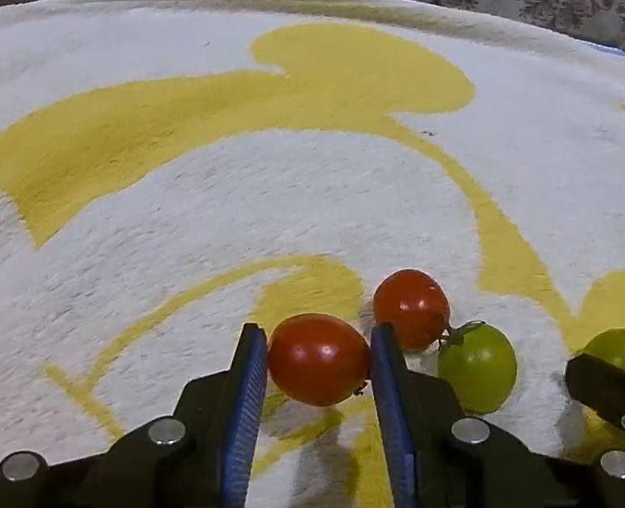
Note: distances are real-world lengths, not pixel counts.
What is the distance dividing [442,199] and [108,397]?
174 mm

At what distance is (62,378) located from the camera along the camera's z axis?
14.7cm

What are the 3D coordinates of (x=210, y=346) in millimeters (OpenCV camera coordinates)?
(-36, 33, 169)

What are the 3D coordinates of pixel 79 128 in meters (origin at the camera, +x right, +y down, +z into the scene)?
(-0.117, -0.061, 0.221)

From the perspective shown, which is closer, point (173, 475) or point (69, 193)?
point (173, 475)

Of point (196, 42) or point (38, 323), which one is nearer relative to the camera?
point (38, 323)

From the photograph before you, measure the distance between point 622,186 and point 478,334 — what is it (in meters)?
0.187

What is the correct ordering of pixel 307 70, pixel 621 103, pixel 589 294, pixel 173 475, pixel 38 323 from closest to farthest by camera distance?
pixel 173 475
pixel 38 323
pixel 589 294
pixel 307 70
pixel 621 103

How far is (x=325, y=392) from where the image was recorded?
127 millimetres

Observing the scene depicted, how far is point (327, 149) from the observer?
0.246 m

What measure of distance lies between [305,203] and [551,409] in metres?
0.137

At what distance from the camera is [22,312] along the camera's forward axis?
158mm

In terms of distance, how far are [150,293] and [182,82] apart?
142mm

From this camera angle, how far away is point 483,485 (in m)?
0.066

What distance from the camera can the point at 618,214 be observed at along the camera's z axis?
0.246 meters

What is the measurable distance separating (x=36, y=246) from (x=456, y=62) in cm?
31.7

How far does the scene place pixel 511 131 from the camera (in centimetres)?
28.6

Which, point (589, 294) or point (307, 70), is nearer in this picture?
point (589, 294)

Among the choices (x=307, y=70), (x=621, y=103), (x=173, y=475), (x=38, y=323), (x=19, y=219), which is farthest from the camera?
(x=621, y=103)

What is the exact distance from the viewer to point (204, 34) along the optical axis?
1.033 ft

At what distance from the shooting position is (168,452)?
0.074 meters

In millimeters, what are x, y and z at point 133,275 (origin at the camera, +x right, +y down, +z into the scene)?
(-69, 9, 180)

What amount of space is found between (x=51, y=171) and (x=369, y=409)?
0.169 meters
